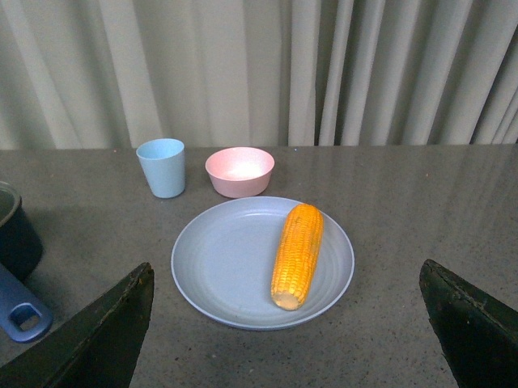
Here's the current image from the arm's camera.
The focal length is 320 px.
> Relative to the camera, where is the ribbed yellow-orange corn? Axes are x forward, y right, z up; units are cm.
[39.9, 5.4, -4.1]
